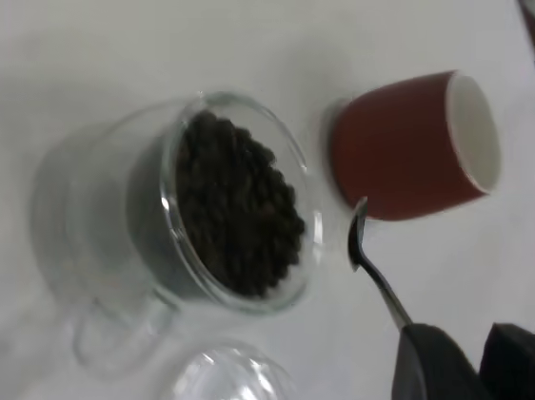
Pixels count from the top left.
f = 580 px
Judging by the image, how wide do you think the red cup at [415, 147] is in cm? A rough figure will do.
approximately 11cm

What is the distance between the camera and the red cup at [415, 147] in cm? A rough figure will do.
approximately 35cm

